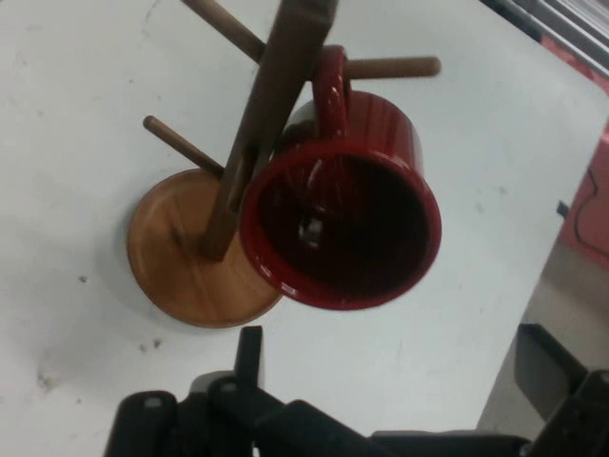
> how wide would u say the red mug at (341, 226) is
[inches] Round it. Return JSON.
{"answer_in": 4}
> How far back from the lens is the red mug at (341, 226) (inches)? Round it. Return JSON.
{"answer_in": 15}
